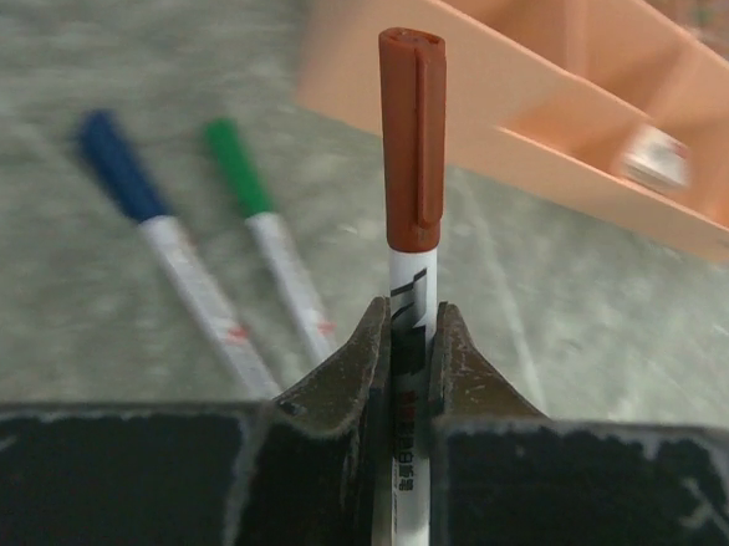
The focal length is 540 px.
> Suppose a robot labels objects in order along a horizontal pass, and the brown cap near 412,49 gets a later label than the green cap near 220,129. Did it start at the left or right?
left
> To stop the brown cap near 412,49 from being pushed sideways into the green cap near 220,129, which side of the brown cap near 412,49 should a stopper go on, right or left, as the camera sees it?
left
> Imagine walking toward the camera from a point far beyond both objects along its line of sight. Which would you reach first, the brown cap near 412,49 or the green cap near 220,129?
the green cap
